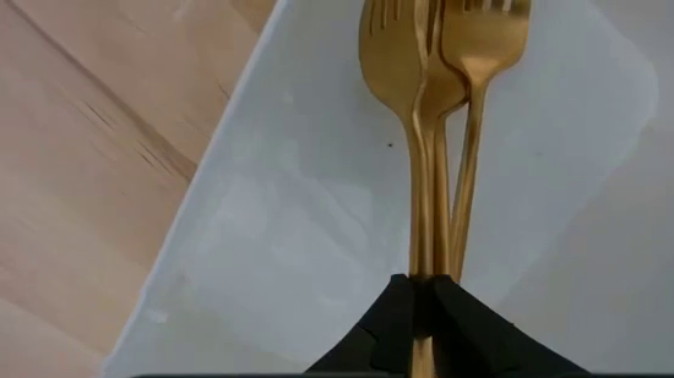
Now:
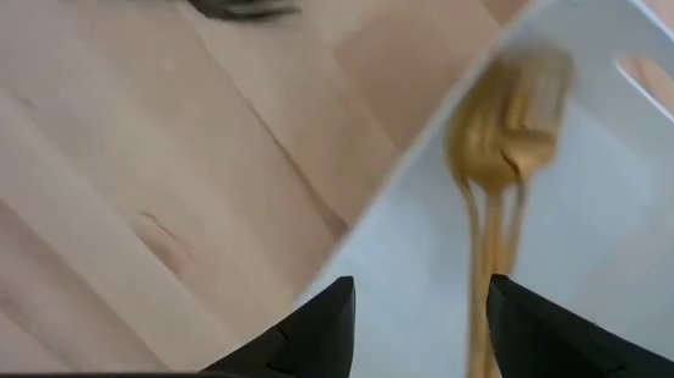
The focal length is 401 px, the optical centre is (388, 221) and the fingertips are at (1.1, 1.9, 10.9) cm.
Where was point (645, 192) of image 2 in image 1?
[646, 110]
